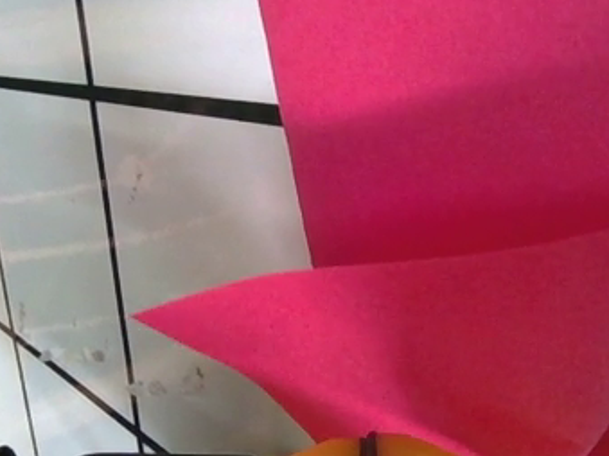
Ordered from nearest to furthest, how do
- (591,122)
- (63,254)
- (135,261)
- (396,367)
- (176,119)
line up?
1. (591,122)
2. (396,367)
3. (176,119)
4. (135,261)
5. (63,254)

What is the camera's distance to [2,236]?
26.8 cm

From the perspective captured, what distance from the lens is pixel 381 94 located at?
10.8 centimetres

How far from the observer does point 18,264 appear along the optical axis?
0.865 feet

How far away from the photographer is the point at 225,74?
13.9cm

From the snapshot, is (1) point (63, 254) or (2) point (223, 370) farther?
(1) point (63, 254)

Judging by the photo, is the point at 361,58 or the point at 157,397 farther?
the point at 157,397

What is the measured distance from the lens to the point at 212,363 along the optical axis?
17.0 cm

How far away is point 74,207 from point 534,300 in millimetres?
156

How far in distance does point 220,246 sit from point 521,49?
0.283 feet

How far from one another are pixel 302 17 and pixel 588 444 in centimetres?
7.8

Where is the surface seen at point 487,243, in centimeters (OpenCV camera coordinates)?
(2.6, 0.2, 9.8)

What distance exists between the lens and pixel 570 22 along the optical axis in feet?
0.27

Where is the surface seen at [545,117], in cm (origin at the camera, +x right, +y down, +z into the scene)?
(3.0, -1.4, 8.7)

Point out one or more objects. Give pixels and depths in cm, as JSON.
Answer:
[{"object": "sheet", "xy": [586, 9], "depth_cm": 8.0}]

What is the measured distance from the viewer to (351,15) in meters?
0.11

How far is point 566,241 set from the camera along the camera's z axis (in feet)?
0.28
